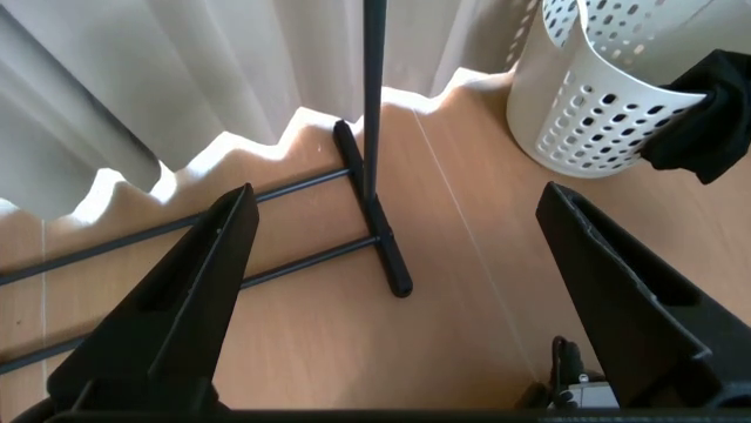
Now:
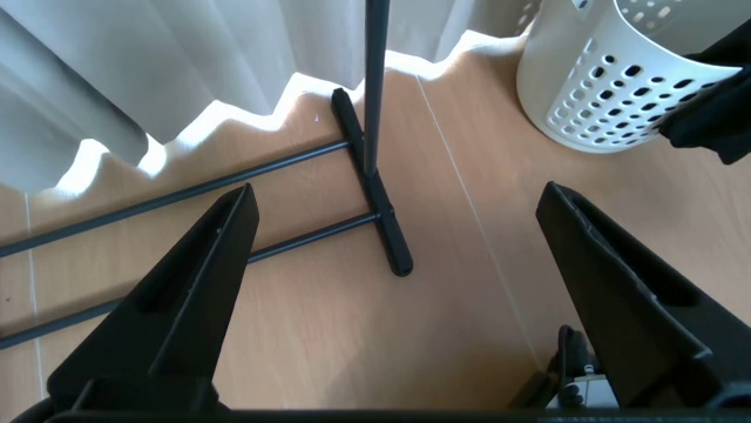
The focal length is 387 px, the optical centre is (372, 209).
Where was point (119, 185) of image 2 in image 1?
[131, 212]
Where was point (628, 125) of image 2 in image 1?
[611, 149]
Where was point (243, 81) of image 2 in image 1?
[251, 113]
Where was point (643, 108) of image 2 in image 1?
[623, 133]
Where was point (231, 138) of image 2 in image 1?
[238, 166]
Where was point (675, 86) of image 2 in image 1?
[648, 112]
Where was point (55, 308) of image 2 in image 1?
[64, 330]
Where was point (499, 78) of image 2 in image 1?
[490, 110]
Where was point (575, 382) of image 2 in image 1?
[569, 389]
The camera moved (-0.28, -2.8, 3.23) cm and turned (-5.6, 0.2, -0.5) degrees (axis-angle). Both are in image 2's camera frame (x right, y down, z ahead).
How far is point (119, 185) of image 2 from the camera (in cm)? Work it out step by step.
Match in image 1: (131, 212)
Lens distortion: small
With the camera's turn undone = (131, 212) rotated by (5.6, -0.2, 0.5) degrees = (128, 172)
Parallax in y = 172 − 185 = -13 px
Pixels from centre = 172 − 209 = -37 px
Depth = (focal length × move down − pixels from centre × move ahead) ÷ parallax = (387 × (-2.8) − (-37) × 3.23) ÷ (-13) = (-1083.6 − (-119.51)) ÷ (-13) = -964.09 ÷ (-13) = 74.2 cm
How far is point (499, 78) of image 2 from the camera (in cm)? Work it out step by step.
Match in image 1: (490, 110)
Lens distortion: small
With the camera's turn undone = (490, 110) rotated by (5.6, -0.2, 0.5) degrees = (493, 70)
Parallax in y = 70 − 78 = -8 px, too small to triangulate
Depth ≈ 84.8 cm
